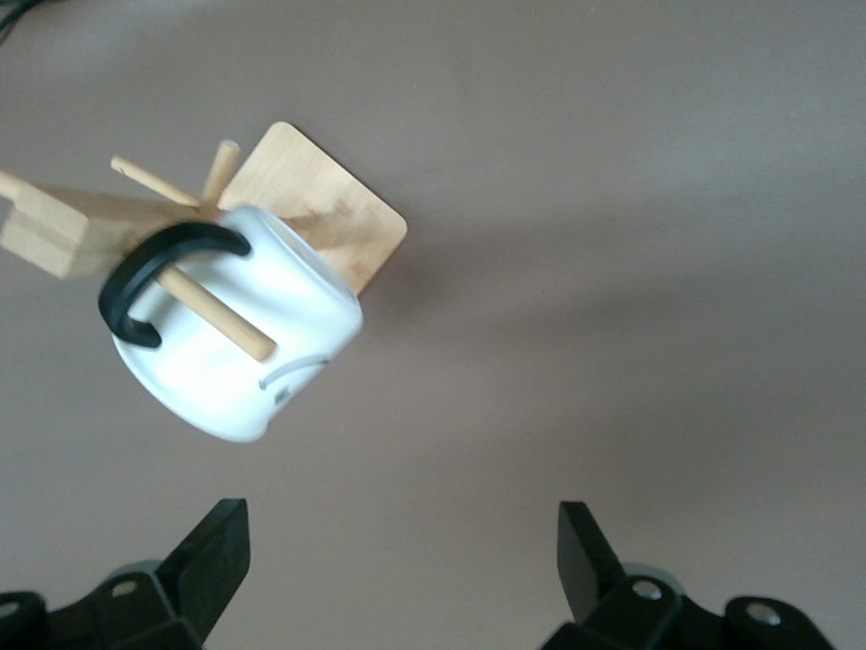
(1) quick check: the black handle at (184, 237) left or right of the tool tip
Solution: Measured against the claw, the black handle at (184, 237) lies left.
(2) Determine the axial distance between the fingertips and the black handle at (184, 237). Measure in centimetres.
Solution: In the gripper's forward direction, the gap from the tips to the black handle at (184, 237) measures 5.3 centimetres.
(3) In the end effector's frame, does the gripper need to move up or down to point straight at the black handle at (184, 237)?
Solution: In the end effector's frame, pointing straight at the black handle at (184, 237) requires the gripper to move up.
